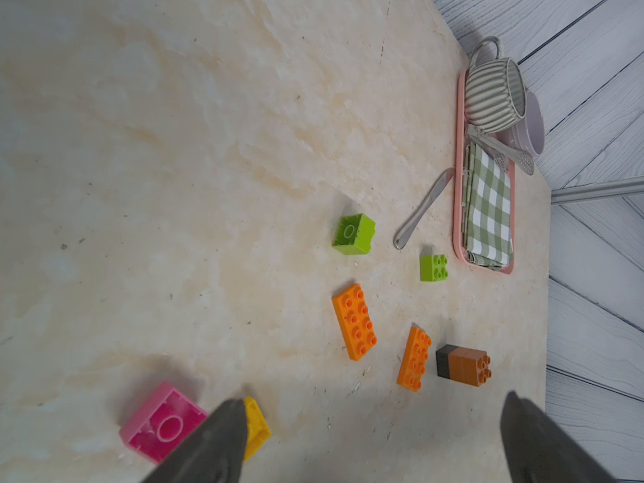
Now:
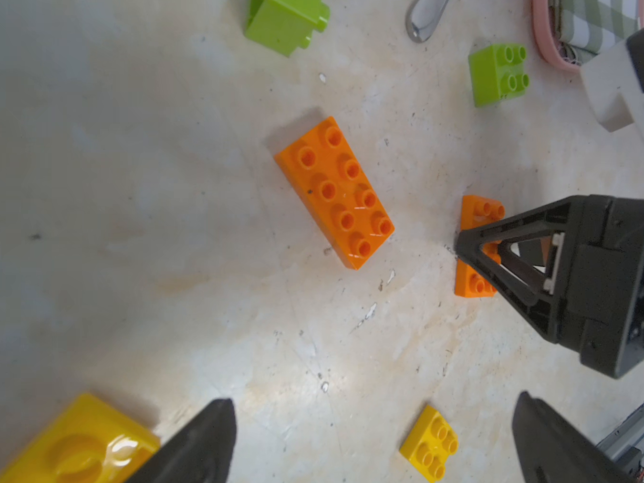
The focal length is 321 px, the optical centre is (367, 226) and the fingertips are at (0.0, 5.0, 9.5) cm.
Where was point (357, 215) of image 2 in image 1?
[363, 333]
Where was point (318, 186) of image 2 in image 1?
[350, 316]
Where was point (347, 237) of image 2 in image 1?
[357, 343]
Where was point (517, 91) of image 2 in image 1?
[442, 278]
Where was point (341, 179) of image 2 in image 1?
[359, 314]
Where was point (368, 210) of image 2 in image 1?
[367, 331]
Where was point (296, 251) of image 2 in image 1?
[331, 346]
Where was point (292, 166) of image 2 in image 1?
[341, 305]
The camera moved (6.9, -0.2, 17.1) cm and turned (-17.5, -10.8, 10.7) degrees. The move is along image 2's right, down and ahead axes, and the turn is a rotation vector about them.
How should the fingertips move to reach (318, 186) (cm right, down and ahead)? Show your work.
Same point in image 1: (350, 316)
Lens distortion: small
Corrected for the turn = (350, 316) rotated by (17.5, 10.8, -10.7) degrees = (418, 212)
Parallax in x = 418 - 318 = 100 px
Pixels from centre = 418 - 367 = 51 px
Depth = (focal length * move right - pixels from centre * move ahead) / parallax = (321 * 6.9 - 51 * 17.1) / 100 = (2214.9 - 872.1) / 100 = 1342.8 / 100 = 13.4 cm
Right of the camera = (x - centre x) * depth / focal length = (318 - 367) * 13.4 / 321 = -2.0 cm
Down from the camera = (y - centre y) * depth / focal length = (186 - 226) * 13.4 / 321 = -1.7 cm
From the fingertips = (right, down, depth) - fingertips = (-2.0, -1.7, 13.4) - (0.0, 5.0, 9.5) = (-2.0, -6.7, 3.9) cm
Between the fingers? no
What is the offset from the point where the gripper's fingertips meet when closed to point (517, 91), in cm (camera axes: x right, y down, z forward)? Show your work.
Same point in image 1: (442, 278)
Lens distortion: small, but non-square pixels can throw off triangulation
Depth ≈ 21.4 cm
Right of the camera ≈ 10.0 cm
Down from the camera ≈ -8.5 cm
From the fingertips = (right, down, depth) - fingertips = (10.0, -8.5, 21.4) - (0.0, 5.0, 9.5) = (10.0, -13.5, 11.9) cm
Between the fingers? no
